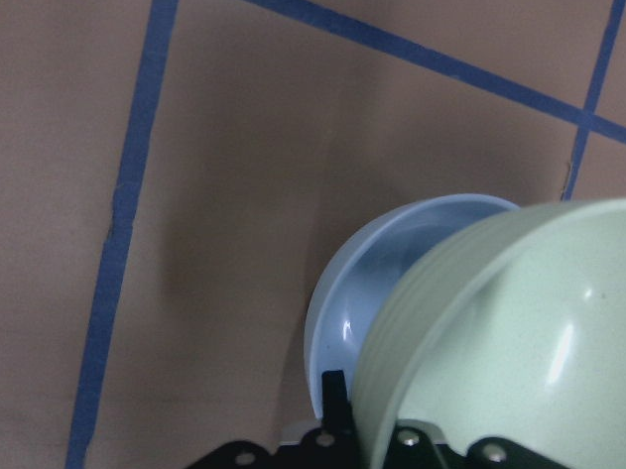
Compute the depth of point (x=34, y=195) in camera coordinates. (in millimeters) 187 millimeters
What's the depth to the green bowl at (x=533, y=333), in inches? 6.5 inches
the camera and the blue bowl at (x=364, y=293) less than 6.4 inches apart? no
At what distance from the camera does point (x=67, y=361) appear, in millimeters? 202 millimeters
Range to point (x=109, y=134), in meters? 0.192 meters
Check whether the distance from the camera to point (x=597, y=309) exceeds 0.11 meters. yes
